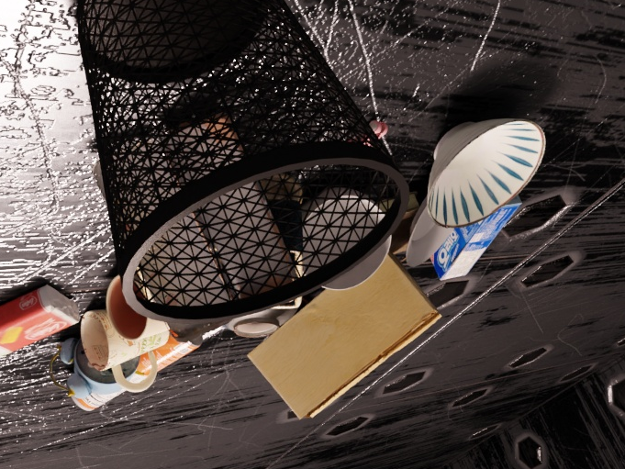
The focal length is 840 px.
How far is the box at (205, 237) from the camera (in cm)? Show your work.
Endpoints: (211, 117), (211, 324)
Physical size ≈ 21.4 cm
Size in pixels = 324 - 117 = 207 px
Distance = focal length · physical size / size in pixels = 840 · 21.4 / 207 = 86.8 cm
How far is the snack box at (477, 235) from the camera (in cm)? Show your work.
Endpoints: (515, 199), (451, 279)
Physical size ≈ 16.3 cm
Size in pixels = √((515 - 451)² + (279 - 199)²) = 102 px
Distance = focal length · physical size / size in pixels = 840 · 16.3 / 102 = 134.2 cm
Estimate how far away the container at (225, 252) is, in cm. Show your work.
Endpoints: (138, 291), (275, 222)
Physical size ≈ 17.9 cm
Size in pixels = √((275 - 138)² + (291 - 222)²) = 153 px
Distance = focal length · physical size / size in pixels = 840 · 17.9 / 153 = 98.3 cm
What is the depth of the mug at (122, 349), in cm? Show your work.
Endpoints: (80, 336), (169, 336)
Physical size ≈ 12.2 cm
Size in pixels = 169 - 80 = 89 px
Distance = focal length · physical size / size in pixels = 840 · 12.2 / 89 = 115.1 cm
